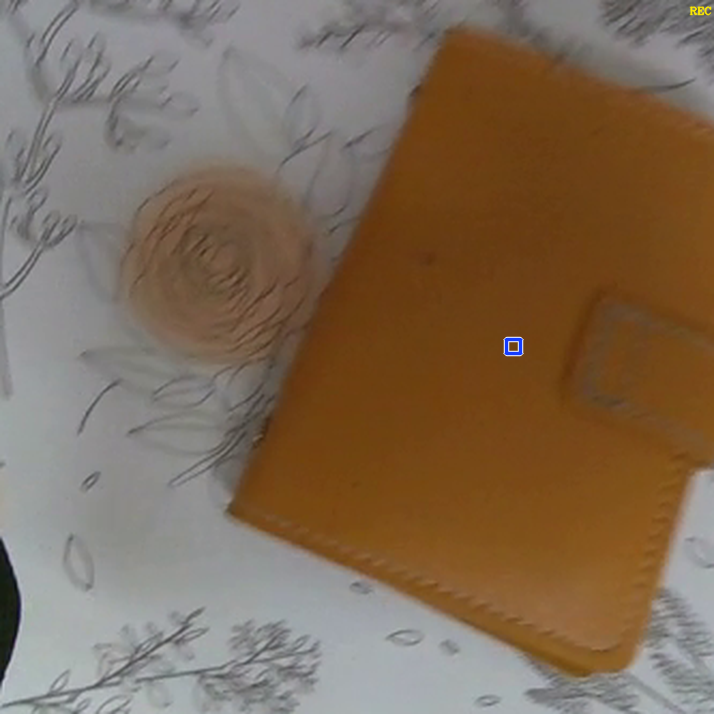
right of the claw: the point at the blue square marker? yes
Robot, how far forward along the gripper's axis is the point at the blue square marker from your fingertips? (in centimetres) 6.0
